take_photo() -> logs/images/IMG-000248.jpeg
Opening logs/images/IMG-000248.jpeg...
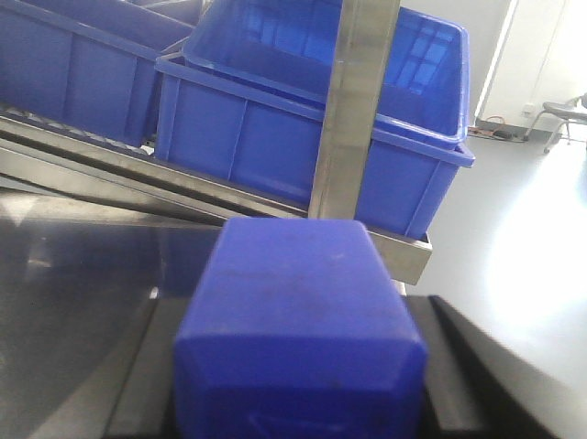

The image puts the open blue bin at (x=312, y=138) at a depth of 0.68 m.
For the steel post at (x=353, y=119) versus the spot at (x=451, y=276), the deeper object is the spot at (x=451, y=276).
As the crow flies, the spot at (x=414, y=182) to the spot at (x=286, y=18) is 0.45 m.
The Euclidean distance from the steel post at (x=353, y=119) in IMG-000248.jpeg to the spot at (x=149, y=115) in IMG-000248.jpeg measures 0.37 m.
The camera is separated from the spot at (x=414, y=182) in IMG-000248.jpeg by 0.69 m.
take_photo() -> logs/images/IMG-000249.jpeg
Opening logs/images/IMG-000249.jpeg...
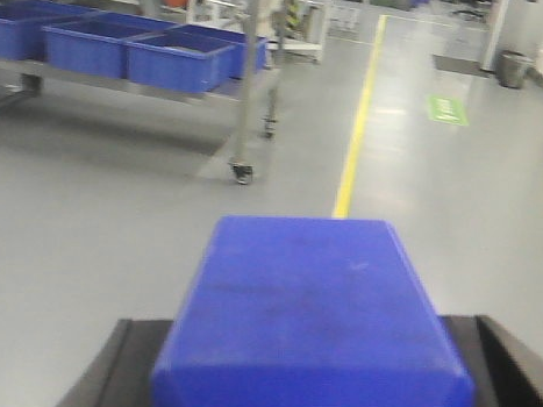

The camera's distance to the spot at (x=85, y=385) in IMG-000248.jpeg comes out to 0.08 m.
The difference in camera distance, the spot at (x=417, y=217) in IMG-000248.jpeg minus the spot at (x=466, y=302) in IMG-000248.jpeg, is -1.03 m.
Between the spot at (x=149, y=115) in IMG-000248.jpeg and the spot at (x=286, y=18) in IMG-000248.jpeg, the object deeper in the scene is the spot at (x=286, y=18) in IMG-000248.jpeg.
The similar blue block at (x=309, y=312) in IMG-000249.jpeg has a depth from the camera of 0.09 m.
